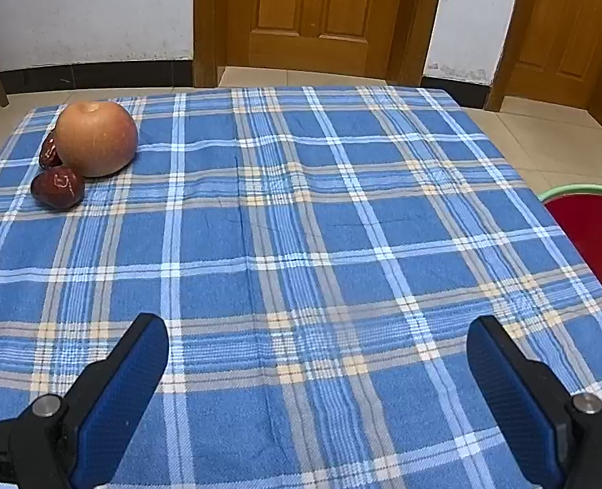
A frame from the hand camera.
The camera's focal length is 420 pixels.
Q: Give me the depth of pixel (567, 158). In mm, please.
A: Approximately 1552 mm
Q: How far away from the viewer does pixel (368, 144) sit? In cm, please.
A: Approximately 40.1 cm
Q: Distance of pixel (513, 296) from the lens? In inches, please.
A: Approximately 10.9 in
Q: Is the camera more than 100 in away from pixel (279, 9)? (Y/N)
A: N
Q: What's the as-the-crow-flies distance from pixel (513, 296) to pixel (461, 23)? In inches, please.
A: Approximately 63.6 in
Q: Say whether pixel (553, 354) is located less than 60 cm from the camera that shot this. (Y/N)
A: Y
